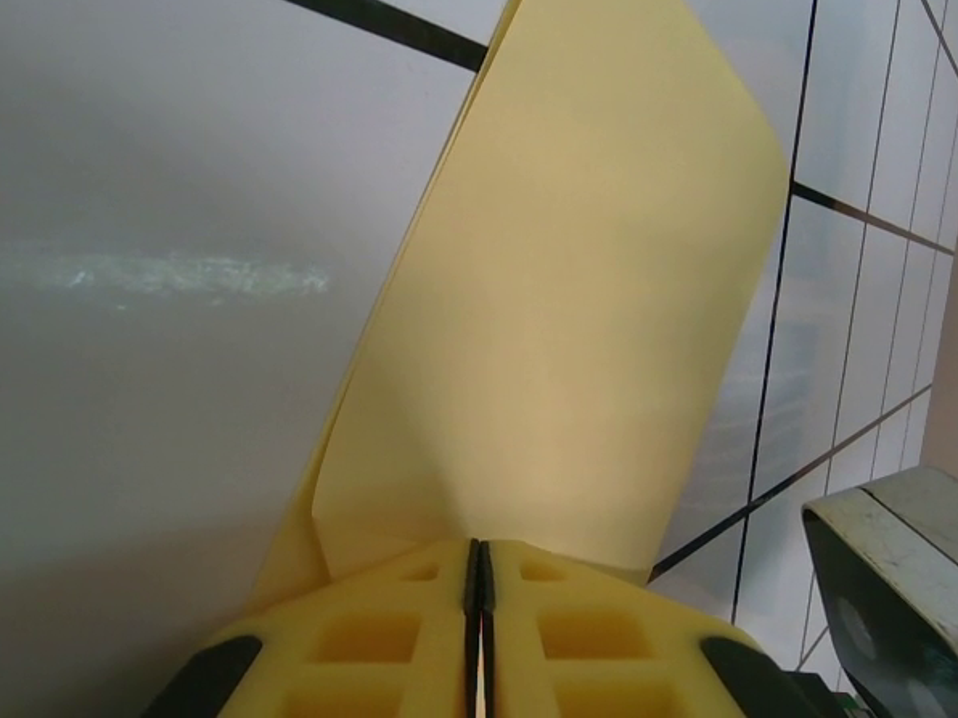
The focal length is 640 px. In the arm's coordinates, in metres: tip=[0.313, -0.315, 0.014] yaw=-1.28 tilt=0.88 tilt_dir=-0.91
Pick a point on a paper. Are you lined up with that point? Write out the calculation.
Paper: pixel (529, 389)
Spot straight below the gripper: (451, 553)
Gap right in the picture ≈ 0.018 m
Gap up in the picture ≈ 0.023 m
Picture right, in the arm's axes = (cos(yaw), sin(yaw)) = (cos(-1.28), sin(-1.28)) = (0.287, -0.958)
Picture up, in the arm's axes = (-sin(yaw), cos(yaw)) = (0.958, 0.287)
Move = gap right · picture right + gap up · picture up = 0.018 · (0.287, -0.958) + 0.023 · (0.958, 0.287) = (0.027, -0.011) m
Target = tip + move = (0.313, -0.315) + (0.027, -0.011) = (0.340, -0.326) m
Distance to move = √(0.027² + (-0.011)²) = 0.029 m
Lined up (within 0.02 m)? 0.029 ≥ 0.02, so no
